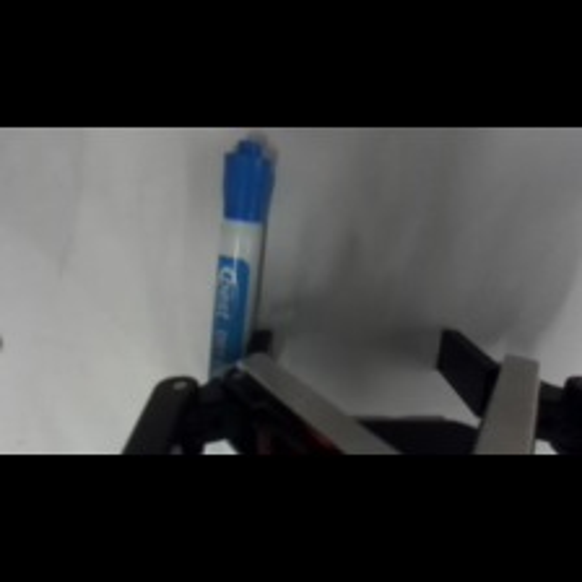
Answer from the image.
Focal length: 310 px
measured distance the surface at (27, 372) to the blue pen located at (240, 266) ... 4 inches.
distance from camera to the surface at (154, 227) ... 5 inches.
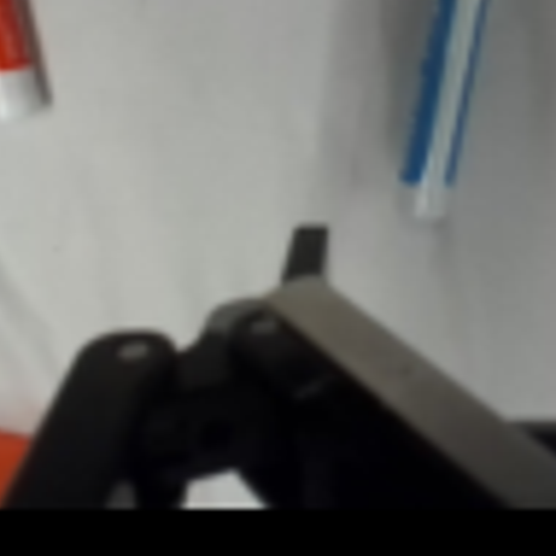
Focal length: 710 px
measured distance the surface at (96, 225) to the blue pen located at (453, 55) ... 6 inches.
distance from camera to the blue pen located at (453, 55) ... 8 inches.
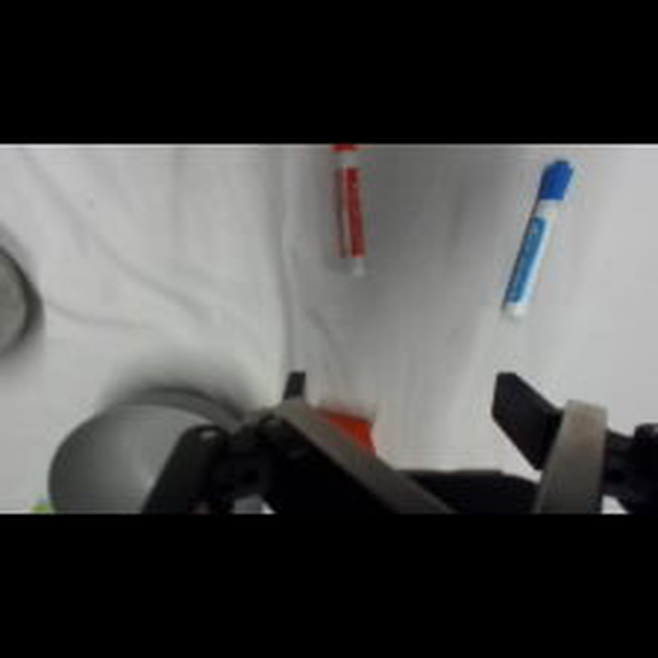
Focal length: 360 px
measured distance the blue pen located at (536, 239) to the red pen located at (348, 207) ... 6 inches.
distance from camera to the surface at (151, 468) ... 14 inches.
